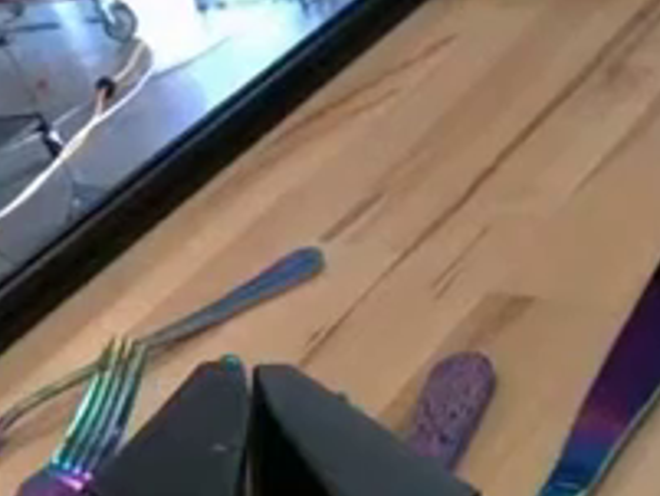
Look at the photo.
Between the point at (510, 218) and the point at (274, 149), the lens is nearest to the point at (510, 218).
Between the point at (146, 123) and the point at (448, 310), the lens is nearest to the point at (448, 310).
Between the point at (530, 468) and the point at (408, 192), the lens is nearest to the point at (530, 468).
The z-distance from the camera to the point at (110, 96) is 315.6 centimetres.
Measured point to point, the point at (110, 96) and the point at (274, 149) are 274.0 centimetres apart.
